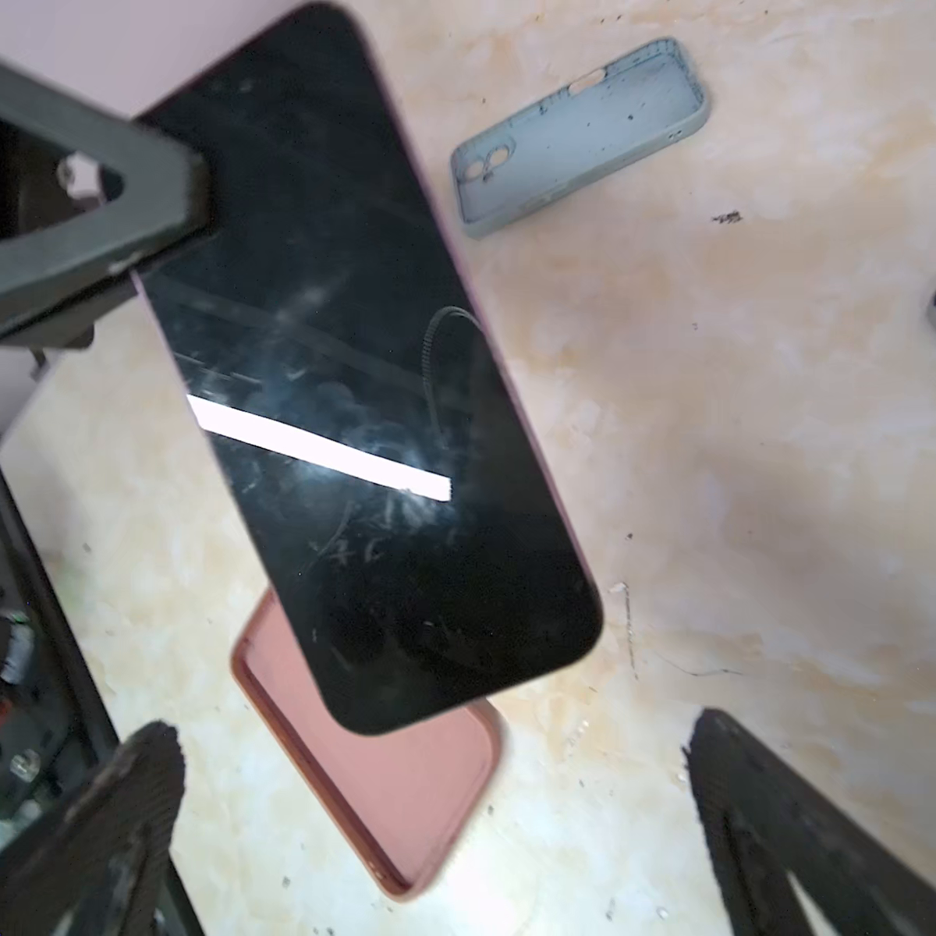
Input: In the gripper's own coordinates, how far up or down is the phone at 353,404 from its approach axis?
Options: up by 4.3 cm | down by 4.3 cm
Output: up by 4.3 cm
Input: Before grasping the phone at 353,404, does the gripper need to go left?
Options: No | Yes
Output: Yes
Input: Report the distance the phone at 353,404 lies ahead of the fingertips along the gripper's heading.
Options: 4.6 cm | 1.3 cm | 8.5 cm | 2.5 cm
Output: 4.6 cm
